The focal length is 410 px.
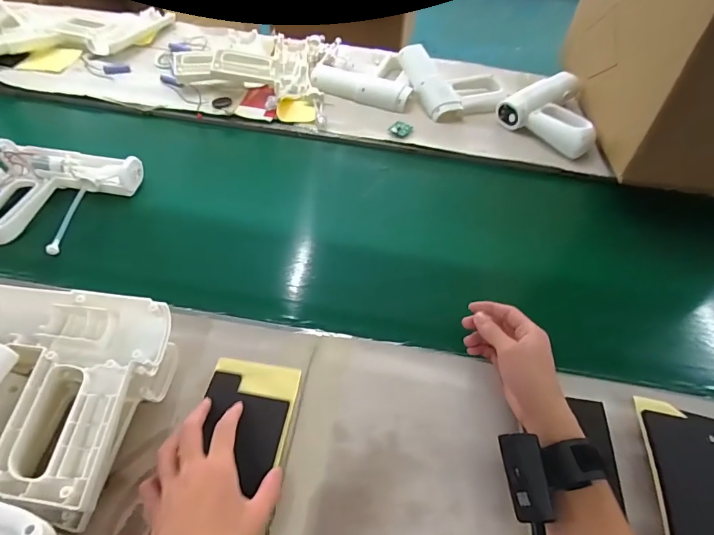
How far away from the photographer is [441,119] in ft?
2.713

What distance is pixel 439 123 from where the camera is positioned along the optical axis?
81.2 centimetres

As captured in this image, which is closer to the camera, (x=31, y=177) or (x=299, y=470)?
(x=299, y=470)

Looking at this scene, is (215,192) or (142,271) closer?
(142,271)

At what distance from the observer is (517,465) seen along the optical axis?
1.197 feet

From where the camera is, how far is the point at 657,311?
1107mm

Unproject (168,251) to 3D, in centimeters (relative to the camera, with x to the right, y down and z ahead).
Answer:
(-32.3, -2.8, 71.1)

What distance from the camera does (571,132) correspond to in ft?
2.381

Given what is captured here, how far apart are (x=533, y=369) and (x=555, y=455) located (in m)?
0.079

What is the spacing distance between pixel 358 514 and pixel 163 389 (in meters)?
0.243

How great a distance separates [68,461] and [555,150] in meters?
0.823

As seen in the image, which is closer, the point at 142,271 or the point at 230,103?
the point at 142,271

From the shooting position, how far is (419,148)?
0.761m

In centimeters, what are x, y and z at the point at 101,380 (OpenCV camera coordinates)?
(-24.2, 10.7, 39.2)

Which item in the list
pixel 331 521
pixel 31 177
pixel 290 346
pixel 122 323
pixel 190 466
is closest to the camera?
pixel 190 466

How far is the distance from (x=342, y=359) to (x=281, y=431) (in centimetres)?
10.3

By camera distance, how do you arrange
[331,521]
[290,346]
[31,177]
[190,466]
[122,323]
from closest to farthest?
[190,466] < [331,521] < [122,323] < [290,346] < [31,177]

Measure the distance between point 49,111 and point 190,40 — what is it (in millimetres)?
335

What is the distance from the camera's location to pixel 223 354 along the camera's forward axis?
0.488 metres

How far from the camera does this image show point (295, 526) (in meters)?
0.391

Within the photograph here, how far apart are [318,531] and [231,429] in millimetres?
128

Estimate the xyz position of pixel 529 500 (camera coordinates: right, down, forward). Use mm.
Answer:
(147, 199, 353)

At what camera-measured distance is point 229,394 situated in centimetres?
44.9
